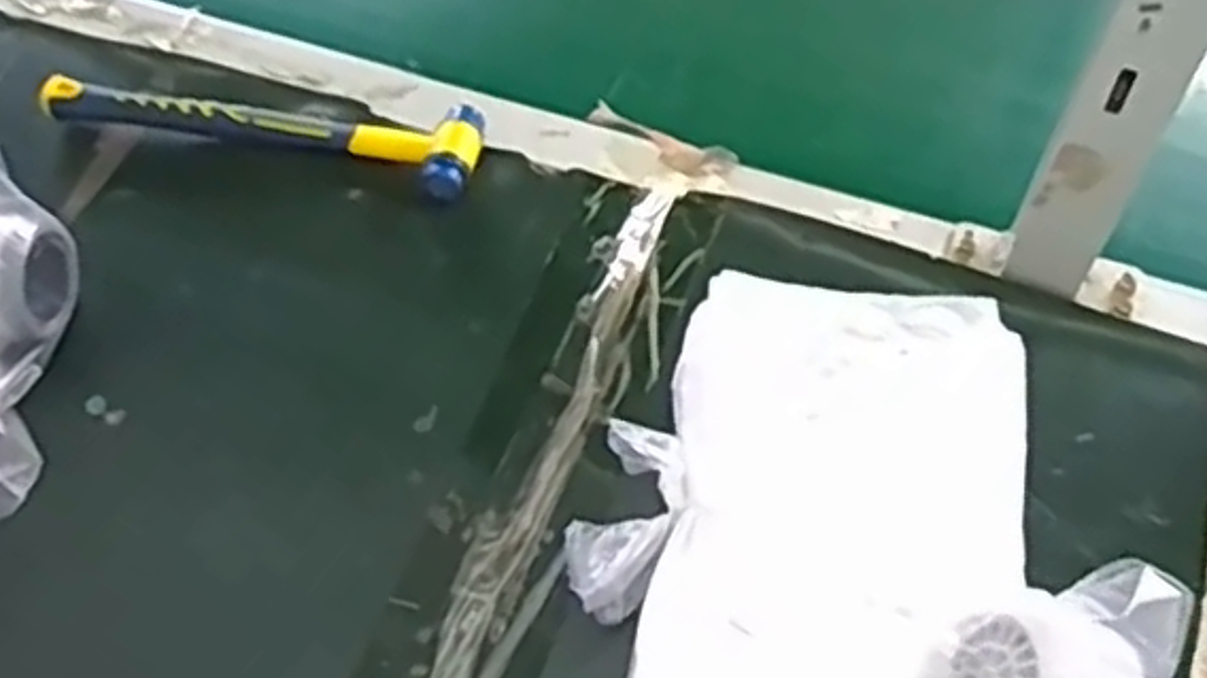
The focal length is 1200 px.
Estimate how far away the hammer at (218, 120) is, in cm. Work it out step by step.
Edge pixels: (44, 111), (483, 145)
Physical size across the view ≈ 24.7 cm
Apparent size = sqrt((483 - 44)^2 + (145 - 111)^2) = 440 px
Depth = focal length * physical size / apparent size = 1200 * 24.7 / 440 = 67.4 cm
